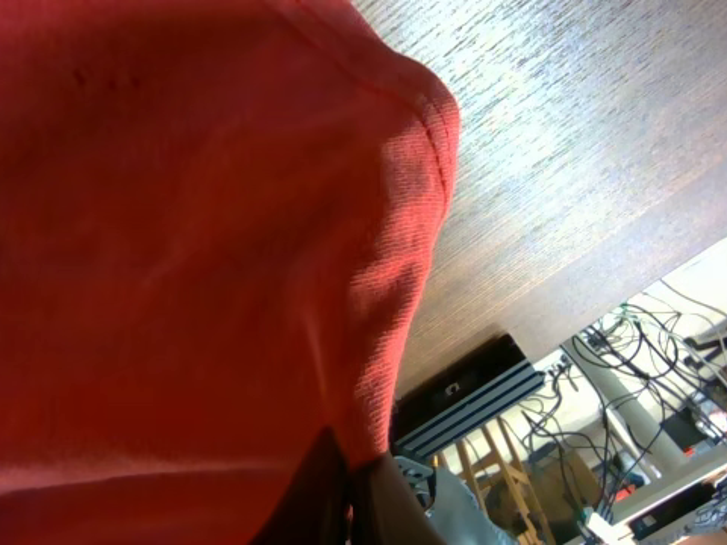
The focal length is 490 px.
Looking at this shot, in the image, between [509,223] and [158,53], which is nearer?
[158,53]

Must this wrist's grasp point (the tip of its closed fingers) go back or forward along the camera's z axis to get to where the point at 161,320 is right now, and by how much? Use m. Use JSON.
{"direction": "forward", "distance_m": 0.069}

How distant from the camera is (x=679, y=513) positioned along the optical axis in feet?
3.77

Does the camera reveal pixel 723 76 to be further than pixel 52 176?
Yes

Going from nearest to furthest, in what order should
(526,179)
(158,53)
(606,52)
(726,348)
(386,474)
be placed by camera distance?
(386,474), (158,53), (606,52), (526,179), (726,348)

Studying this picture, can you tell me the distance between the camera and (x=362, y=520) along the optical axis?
0.06m

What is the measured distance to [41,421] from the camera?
168 millimetres

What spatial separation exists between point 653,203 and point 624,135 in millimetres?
69

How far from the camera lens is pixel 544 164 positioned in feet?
0.72

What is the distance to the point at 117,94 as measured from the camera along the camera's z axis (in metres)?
0.14

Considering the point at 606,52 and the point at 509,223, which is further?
the point at 509,223

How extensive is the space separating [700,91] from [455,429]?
235 mm

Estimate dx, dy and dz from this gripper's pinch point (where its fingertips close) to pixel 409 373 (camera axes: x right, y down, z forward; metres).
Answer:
(0.032, 0.028, 0.211)

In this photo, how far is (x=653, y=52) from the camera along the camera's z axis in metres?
0.20

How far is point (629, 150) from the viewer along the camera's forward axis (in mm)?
237

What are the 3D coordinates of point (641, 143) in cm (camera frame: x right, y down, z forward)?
(13.1, -6.1, 23.6)

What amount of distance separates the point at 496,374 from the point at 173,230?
23.2 centimetres

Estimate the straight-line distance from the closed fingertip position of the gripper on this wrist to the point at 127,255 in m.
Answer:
0.10

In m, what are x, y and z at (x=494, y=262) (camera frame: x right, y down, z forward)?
(0.068, -0.005, 0.258)

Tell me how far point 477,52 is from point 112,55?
0.12 m

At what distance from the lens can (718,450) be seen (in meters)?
1.10

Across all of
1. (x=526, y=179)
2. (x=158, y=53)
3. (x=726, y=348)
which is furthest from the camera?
(x=726, y=348)

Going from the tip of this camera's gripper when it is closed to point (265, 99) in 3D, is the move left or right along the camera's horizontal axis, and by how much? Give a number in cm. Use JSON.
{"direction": "left", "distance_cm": 2.5}

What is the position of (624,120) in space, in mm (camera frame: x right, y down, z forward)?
(116, -67, 220)

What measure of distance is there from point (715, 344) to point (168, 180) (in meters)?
3.57

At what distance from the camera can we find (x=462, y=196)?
0.703 feet

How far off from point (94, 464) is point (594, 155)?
0.797ft
